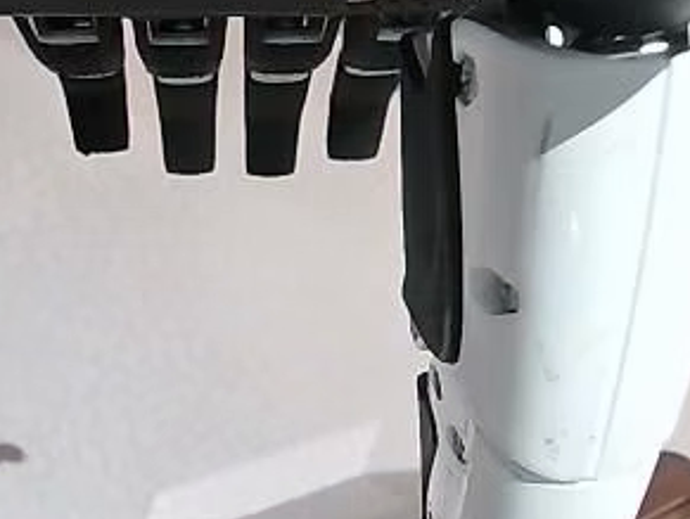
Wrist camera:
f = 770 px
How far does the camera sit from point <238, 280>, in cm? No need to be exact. 88 cm from the camera.
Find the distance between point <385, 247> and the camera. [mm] 1033 mm or so.
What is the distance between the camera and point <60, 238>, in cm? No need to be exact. Roughly 78 cm from the viewpoint.
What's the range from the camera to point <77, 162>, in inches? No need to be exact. Somewhere near 33 in.
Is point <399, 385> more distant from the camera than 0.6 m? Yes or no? yes
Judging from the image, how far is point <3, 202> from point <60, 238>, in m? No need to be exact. It's about 0.07 m.
